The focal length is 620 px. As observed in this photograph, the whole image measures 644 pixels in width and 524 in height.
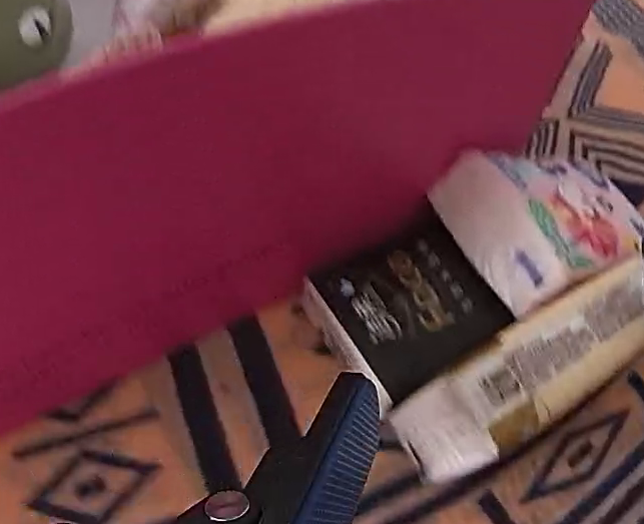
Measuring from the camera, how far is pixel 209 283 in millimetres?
167

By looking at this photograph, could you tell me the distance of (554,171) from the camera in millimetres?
192

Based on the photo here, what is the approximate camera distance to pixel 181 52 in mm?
106

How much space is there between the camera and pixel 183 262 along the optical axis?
15.4cm

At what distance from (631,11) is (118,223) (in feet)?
1.144

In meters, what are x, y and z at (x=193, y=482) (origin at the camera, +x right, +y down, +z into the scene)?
(-0.038, 0.059, 0.161)

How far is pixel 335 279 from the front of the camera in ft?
0.603

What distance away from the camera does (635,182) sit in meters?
0.242

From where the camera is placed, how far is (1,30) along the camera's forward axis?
0.629 feet

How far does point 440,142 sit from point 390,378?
68 mm

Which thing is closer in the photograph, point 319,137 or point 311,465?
point 311,465

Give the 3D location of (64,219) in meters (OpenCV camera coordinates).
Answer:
(-0.054, -0.008, 0.120)

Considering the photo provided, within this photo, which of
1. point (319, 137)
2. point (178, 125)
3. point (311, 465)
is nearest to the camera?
point (311, 465)

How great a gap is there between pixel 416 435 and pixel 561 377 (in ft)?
0.143

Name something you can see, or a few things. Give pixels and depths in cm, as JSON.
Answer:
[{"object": "black pack", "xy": [413, 313], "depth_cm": 17.7}]

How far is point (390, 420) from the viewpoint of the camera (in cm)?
17.1

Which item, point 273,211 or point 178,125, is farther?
point 273,211

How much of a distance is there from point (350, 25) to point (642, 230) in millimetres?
127
